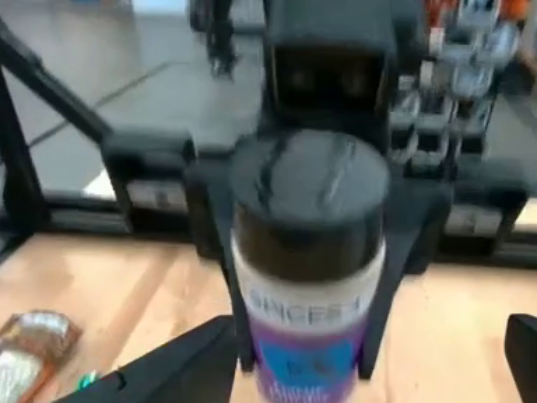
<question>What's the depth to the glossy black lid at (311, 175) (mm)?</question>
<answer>123 millimeters</answer>
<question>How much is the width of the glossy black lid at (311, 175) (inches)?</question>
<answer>1.5 inches</answer>
